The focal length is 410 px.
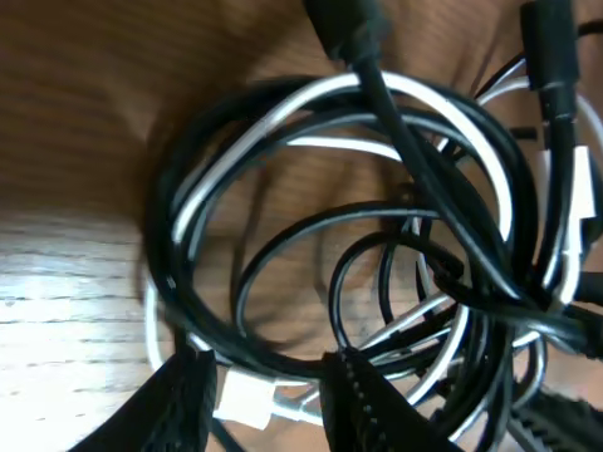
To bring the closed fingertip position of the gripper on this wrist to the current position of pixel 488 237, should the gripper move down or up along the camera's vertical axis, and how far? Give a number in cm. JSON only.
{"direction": "up", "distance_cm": 3.1}

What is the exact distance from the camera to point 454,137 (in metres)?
0.099

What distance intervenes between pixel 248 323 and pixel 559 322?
96 mm

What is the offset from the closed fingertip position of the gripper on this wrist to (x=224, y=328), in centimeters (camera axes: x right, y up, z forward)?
(-1.2, 0.6, 1.5)

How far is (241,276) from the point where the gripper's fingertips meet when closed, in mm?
45

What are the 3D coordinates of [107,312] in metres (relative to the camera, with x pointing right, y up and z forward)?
(-0.057, -0.025, 0.115)

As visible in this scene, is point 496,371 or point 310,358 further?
point 310,358

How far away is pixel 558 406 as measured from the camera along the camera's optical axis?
0.474 feet

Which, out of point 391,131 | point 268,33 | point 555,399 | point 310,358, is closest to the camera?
point 391,131

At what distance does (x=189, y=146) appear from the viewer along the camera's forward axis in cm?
10.6

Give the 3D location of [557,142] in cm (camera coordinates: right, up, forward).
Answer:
(5.4, 1.8, 9.1)

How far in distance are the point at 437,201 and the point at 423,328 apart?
4.5 centimetres

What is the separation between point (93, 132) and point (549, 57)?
10.3cm

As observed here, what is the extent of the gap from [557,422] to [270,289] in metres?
0.106

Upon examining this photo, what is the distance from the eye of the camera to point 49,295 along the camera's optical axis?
0.103 m

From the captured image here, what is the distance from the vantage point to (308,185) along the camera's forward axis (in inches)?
5.68

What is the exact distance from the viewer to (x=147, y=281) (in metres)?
0.119

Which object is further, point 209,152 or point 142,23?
point 209,152

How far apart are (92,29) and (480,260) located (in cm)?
10.3

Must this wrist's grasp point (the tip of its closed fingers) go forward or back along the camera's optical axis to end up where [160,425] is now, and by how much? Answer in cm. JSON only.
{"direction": "back", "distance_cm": 3.4}

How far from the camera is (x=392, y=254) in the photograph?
0.181 meters

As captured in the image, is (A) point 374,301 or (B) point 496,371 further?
(A) point 374,301

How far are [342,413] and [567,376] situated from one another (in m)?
0.476

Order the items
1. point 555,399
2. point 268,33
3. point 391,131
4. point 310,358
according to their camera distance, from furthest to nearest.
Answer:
point 310,358, point 555,399, point 268,33, point 391,131

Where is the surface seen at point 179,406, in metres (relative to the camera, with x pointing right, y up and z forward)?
(-0.022, -0.033, 0.072)

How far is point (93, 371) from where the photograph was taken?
4.68 inches

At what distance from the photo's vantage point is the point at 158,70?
10.1 centimetres
